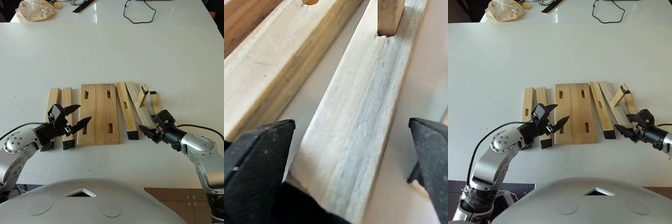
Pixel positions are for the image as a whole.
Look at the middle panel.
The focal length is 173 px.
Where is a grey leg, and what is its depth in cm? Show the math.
Position in the image: (361, 109)
Opposite edges: (333, 75), (397, 95)
Size in the image = √((397 - 333)² + (95 - 75)²) = 67 px
Physical size ≈ 4.0 cm
Distance = focal length · physical size / size in the image = 173 · 4.0 / 67 = 10.3 cm
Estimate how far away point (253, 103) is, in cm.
9.2
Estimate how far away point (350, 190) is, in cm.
7.8
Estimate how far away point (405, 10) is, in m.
0.123
